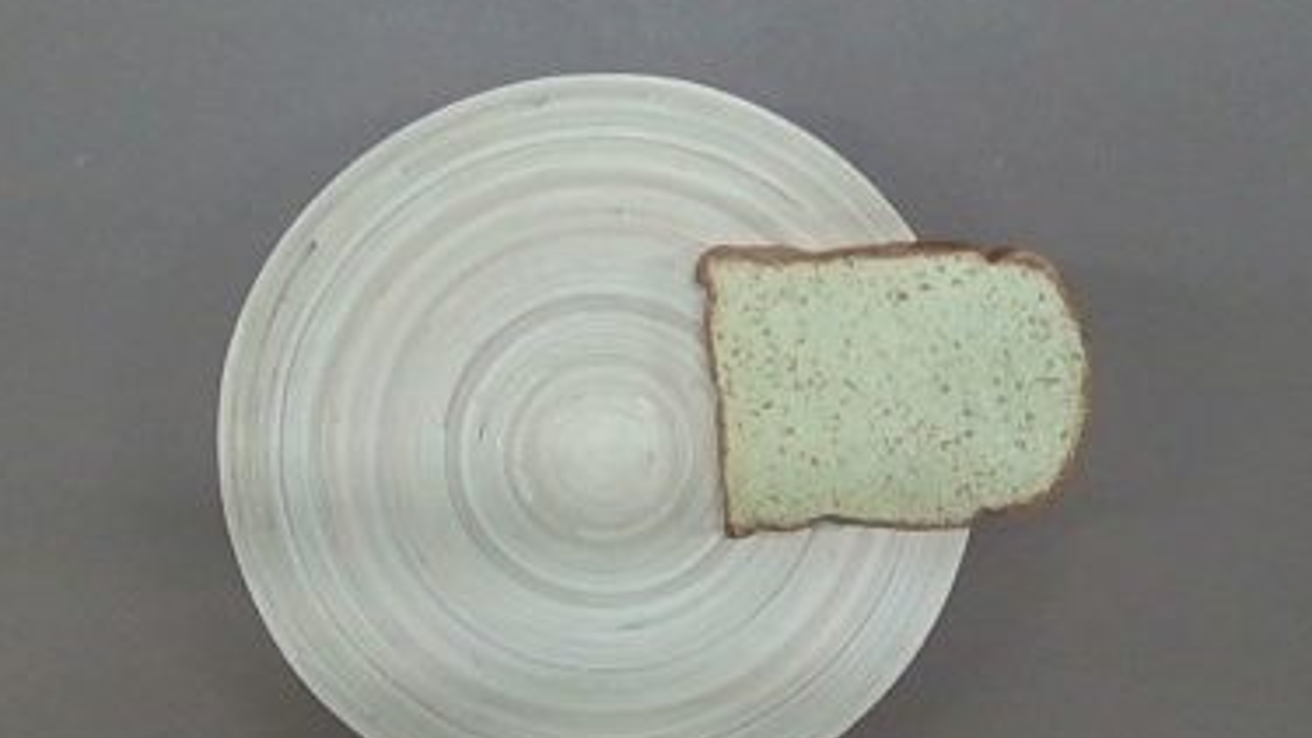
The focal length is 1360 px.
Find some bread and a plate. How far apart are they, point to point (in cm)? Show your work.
Bread: at (900, 382), depth ~ 51.3 cm
Plate: at (495, 568), depth ~ 56.9 cm
Difference in the image plane ~ 17.5 cm
Depth difference = 56.9 - 51.3 = 5.6 cm
Straight-line distance = sqrt(difference in the image plane**2 + depth difference**2) = sqrt(17.5**2 + 5.6**2) = 18.4 cm
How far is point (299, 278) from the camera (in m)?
0.516
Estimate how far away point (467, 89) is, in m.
0.538
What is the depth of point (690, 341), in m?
0.549
